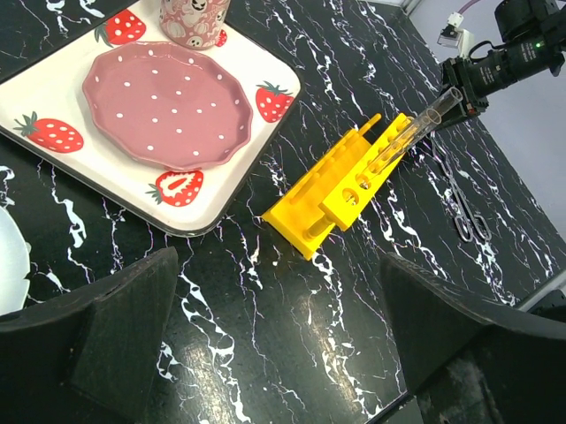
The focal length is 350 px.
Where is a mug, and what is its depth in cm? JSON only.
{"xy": [191, 22], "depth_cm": 45.3}
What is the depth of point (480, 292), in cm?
52.8
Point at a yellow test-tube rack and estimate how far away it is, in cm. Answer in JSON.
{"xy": [332, 193], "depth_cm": 36.5}
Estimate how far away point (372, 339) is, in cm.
41.4
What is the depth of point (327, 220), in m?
0.38
